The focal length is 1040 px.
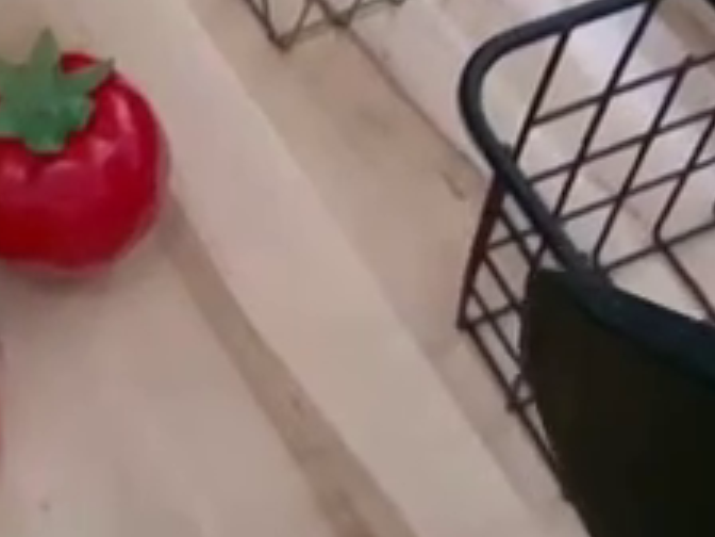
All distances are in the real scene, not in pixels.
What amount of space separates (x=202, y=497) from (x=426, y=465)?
0.07 m

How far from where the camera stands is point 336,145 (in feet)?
1.23

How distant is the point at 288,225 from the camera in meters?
0.36

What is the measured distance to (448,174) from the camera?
37.8 centimetres

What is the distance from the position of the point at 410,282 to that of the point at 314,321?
3.5 centimetres

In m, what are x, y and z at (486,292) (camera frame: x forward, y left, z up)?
(0.360, -0.040, -0.007)

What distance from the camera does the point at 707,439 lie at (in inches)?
3.69

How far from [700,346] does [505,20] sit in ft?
1.10

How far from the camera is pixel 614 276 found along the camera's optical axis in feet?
1.22

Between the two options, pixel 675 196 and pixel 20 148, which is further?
pixel 675 196

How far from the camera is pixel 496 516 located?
1.072 feet

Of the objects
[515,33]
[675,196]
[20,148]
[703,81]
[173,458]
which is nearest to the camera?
[515,33]

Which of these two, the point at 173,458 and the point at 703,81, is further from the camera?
the point at 703,81

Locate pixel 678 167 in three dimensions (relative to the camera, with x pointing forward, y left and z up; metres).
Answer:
(0.398, -0.110, 0.037)

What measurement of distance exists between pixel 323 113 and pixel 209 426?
4.91 inches

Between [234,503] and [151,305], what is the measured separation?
6.7cm

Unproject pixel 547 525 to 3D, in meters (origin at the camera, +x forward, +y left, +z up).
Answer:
(0.329, -0.052, -0.073)

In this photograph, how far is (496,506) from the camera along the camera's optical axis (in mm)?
328

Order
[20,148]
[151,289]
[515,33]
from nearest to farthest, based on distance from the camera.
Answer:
[515,33]
[20,148]
[151,289]

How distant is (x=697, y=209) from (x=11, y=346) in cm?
23.8

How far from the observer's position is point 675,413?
97 mm

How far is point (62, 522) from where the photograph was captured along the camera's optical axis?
11.76 inches

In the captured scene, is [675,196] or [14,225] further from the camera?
[675,196]
